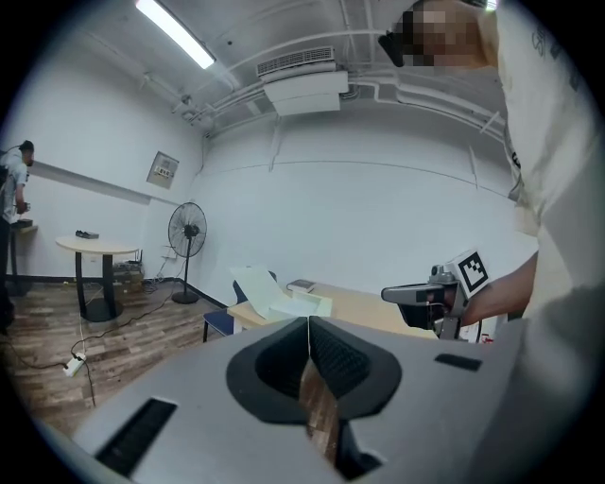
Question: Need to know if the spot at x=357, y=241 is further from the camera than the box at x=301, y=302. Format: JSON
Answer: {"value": true}

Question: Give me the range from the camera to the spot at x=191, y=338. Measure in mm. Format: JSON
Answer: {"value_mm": 1032}

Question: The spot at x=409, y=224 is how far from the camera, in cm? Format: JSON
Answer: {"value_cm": 123.7}

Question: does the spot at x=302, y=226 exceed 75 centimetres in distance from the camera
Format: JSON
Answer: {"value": true}

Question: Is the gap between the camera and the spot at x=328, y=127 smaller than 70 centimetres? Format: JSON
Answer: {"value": false}

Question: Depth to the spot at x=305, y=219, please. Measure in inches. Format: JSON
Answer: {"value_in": 61.5}

